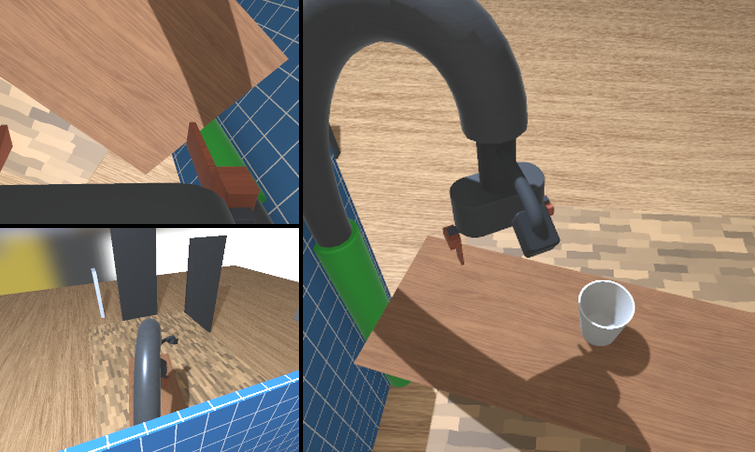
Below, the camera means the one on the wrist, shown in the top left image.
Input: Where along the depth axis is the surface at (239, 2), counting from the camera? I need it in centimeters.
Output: About 79.3 centimeters from the camera.
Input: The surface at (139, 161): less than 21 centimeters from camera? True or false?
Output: false
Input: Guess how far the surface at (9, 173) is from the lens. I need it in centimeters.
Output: About 120.3 centimeters.
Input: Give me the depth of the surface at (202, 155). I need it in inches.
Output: The depth is 5.7 inches.
